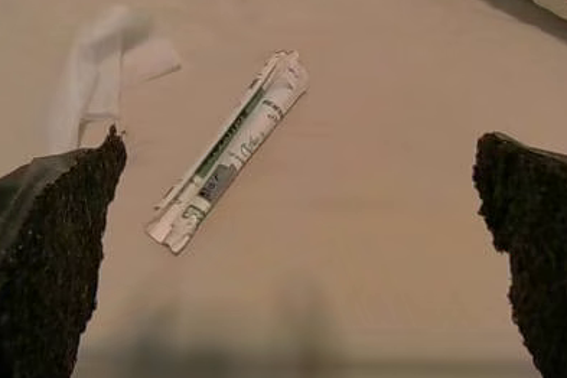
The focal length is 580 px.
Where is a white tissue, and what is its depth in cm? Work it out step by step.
Pixel: (114, 54)
Endpoints: (50, 112), (152, 29)
Span in pixels = √((152 - 50)² + (112 - 29)²) = 132 px
Physical span ≈ 9.0 cm
Depth = focal length × physical span / span in pixels = 580 × 9.0 / 132 = 39.5 cm
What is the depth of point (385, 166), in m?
0.351
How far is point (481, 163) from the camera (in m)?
0.110
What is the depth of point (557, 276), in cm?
8.1
